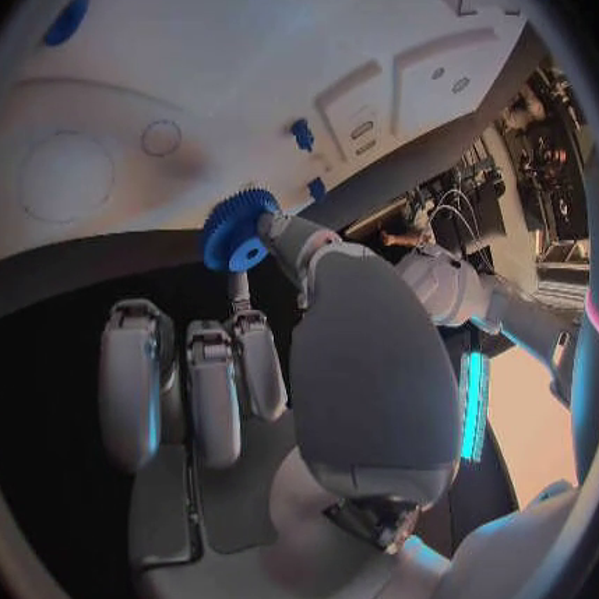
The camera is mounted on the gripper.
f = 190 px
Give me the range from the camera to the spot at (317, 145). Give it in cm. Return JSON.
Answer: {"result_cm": 16.3}
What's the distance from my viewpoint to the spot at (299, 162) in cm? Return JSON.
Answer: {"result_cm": 17.8}
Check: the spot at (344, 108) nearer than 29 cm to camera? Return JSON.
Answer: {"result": true}
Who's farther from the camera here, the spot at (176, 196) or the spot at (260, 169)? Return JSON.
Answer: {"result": "spot at (260, 169)"}
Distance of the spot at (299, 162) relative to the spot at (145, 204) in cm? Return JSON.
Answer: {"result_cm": 14.8}
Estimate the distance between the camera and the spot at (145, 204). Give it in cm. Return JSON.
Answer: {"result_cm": 10.9}
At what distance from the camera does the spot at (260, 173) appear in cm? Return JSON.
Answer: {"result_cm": 16.4}
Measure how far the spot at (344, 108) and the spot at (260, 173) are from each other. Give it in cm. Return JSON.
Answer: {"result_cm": 9.0}
